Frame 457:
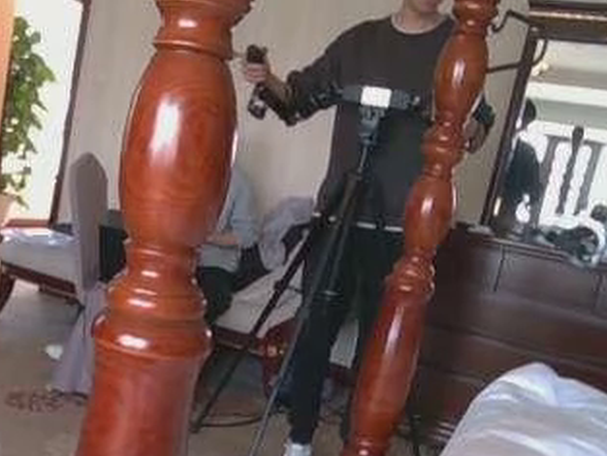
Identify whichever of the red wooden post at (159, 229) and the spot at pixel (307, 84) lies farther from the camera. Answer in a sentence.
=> Of the two, the red wooden post at (159, 229) and the spot at pixel (307, 84), the farther is the spot at pixel (307, 84).
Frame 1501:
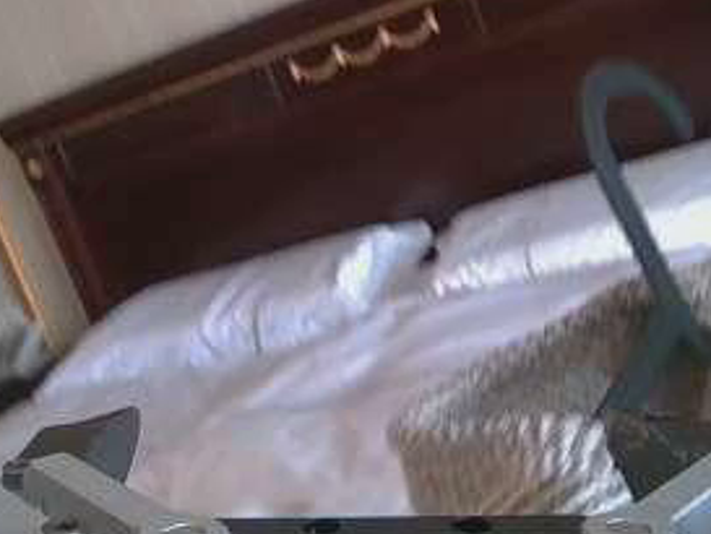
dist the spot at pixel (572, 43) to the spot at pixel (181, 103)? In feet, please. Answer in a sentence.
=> The 3D distance between the spot at pixel (572, 43) and the spot at pixel (181, 103) comes to 2.9 feet.
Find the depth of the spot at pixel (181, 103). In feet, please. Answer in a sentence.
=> Along the camera's viewing axis, the spot at pixel (181, 103) is 7.6 feet out.
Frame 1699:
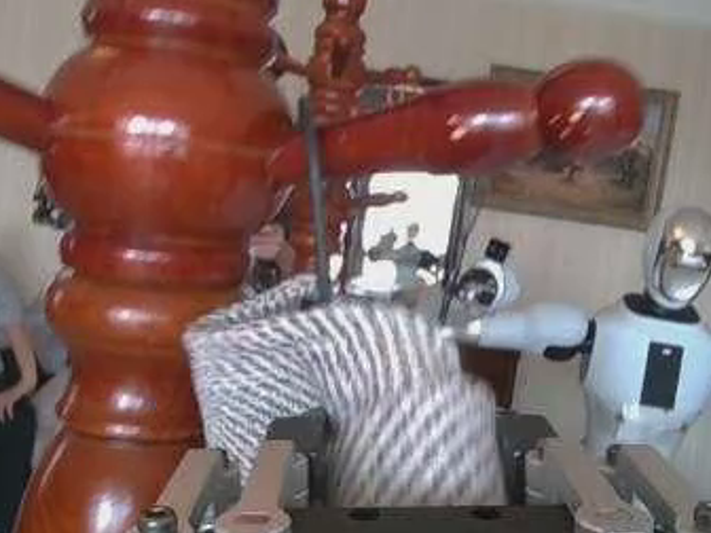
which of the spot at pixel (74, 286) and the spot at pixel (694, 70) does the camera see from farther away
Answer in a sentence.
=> Looking at the spot at pixel (74, 286) and the spot at pixel (694, 70), the one further back is the spot at pixel (694, 70).
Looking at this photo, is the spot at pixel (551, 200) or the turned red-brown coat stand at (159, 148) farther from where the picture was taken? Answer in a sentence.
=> In this photo, of the spot at pixel (551, 200) and the turned red-brown coat stand at (159, 148), the more distant one is the spot at pixel (551, 200).
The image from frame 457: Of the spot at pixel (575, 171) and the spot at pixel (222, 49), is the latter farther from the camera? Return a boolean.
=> False
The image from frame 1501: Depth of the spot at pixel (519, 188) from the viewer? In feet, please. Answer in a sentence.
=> In camera coordinates, the spot at pixel (519, 188) has a depth of 7.0 feet.
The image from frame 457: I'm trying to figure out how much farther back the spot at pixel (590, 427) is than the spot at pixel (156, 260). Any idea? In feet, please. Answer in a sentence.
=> From the viewpoint, the spot at pixel (590, 427) is farther than the spot at pixel (156, 260) by approximately 2.8 feet.
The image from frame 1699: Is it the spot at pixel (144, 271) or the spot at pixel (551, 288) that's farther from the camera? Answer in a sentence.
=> Between the spot at pixel (144, 271) and the spot at pixel (551, 288), the one lying at greater depth is the spot at pixel (551, 288).
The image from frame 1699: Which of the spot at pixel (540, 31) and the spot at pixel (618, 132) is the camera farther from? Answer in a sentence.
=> Ranking the spot at pixel (540, 31) and the spot at pixel (618, 132) by depth, the farther comes out as the spot at pixel (540, 31).
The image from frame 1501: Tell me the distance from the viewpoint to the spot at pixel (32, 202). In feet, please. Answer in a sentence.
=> In camera coordinates, the spot at pixel (32, 202) has a depth of 8.6 feet.
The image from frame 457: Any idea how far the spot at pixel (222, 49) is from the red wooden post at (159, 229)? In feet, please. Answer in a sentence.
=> A string stretched from the spot at pixel (222, 49) to the red wooden post at (159, 229) would measure 0.4 feet.
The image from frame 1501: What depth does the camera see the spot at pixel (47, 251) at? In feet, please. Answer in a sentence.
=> From where the picture was taken, the spot at pixel (47, 251) is about 8.7 feet away.
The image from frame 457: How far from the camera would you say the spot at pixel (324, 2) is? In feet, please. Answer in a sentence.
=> The photo places the spot at pixel (324, 2) at a depth of 13.0 feet.
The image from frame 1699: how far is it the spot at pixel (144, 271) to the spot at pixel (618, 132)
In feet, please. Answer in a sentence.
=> distance from the spot at pixel (144, 271) to the spot at pixel (618, 132) is roughly 0.5 feet
